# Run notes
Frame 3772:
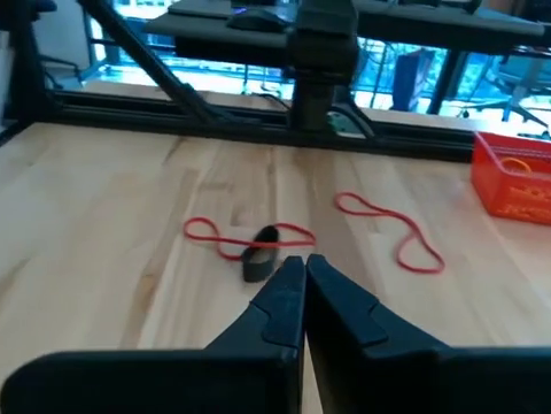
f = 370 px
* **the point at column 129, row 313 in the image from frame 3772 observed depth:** 25.2 cm.
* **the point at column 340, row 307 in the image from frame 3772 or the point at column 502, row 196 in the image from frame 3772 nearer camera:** The point at column 340, row 307 in the image from frame 3772.
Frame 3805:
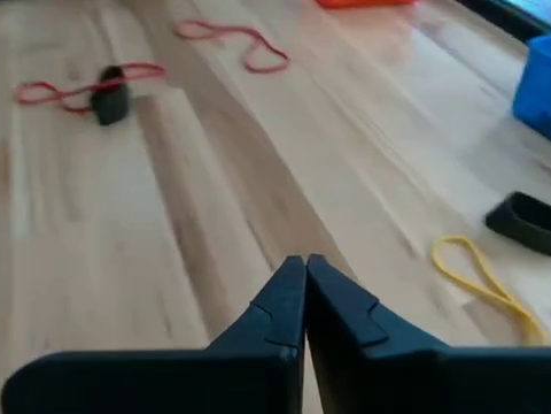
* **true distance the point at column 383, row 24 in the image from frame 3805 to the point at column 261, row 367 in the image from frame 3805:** 44.9 cm.
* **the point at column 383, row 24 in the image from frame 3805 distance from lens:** 40.9 cm.
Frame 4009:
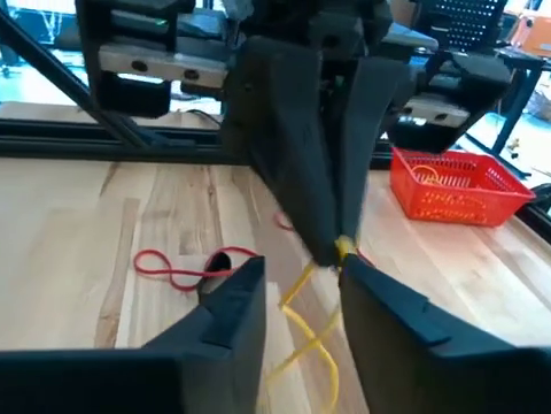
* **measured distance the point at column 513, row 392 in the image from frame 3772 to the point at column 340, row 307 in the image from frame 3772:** 3.8 cm.
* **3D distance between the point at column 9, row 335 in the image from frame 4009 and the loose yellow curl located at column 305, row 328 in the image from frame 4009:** 21.8 cm.
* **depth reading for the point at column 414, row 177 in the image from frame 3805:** 26.4 cm.
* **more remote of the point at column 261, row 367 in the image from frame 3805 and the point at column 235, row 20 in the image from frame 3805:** The point at column 235, row 20 in the image from frame 3805.
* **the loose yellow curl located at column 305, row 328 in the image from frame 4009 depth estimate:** 30.4 cm.
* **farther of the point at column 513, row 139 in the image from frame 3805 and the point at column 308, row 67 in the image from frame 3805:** The point at column 308, row 67 in the image from frame 3805.
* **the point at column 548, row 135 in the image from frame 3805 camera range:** 29.8 cm.
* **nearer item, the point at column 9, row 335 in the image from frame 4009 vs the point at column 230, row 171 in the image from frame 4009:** The point at column 9, row 335 in the image from frame 4009.
